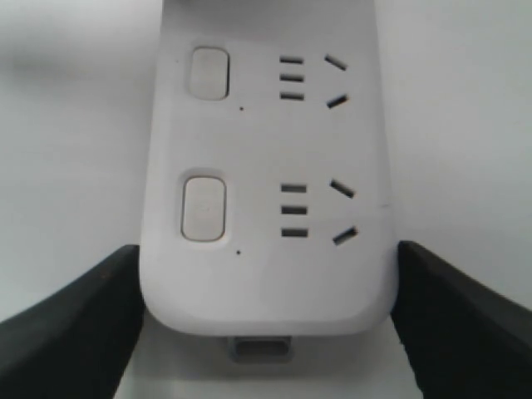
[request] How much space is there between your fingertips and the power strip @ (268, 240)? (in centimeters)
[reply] approximately 2.0 cm
